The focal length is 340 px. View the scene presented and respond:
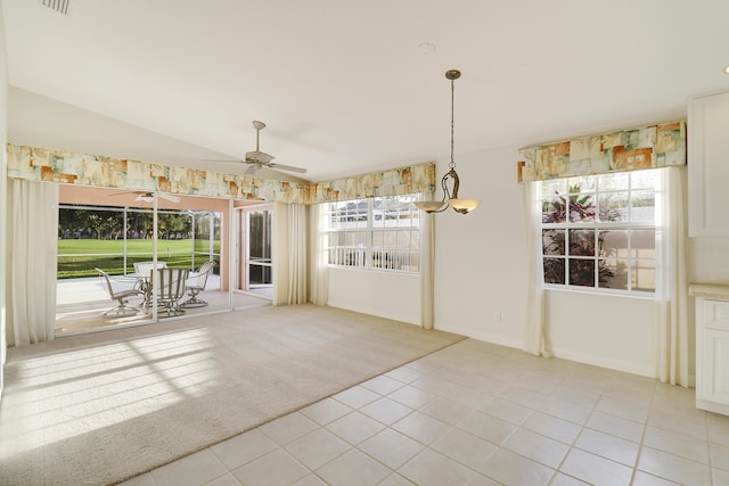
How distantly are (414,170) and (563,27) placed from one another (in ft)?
9.66

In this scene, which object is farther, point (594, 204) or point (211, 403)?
point (594, 204)

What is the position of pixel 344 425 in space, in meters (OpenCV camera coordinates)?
(-0.14, 1.32, 2.46)

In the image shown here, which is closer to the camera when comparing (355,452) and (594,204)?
(355,452)

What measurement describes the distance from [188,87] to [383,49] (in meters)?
2.31

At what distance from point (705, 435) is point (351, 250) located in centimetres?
493

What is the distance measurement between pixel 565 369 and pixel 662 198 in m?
1.90

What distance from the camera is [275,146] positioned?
516 cm

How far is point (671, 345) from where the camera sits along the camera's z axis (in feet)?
10.3

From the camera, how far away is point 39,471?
6.37 ft

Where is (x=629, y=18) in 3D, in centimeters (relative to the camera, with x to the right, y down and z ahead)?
(160, -136, 205)

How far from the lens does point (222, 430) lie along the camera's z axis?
7.73ft

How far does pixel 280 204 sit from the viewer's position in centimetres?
662

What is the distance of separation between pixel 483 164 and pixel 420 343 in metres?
2.44

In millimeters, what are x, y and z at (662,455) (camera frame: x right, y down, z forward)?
(1847, 1321, 2105)

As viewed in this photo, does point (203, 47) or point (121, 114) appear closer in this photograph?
point (203, 47)

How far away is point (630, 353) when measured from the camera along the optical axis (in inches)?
134

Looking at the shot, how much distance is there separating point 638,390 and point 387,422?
7.54 feet

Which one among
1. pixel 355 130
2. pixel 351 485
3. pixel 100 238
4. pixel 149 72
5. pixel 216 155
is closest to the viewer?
pixel 351 485

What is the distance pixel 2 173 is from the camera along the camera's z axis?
2672mm

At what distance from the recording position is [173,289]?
5.68 metres

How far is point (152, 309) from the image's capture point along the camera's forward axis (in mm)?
5781

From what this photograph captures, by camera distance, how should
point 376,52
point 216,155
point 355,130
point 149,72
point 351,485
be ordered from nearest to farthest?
point 351,485 < point 376,52 < point 149,72 < point 355,130 < point 216,155
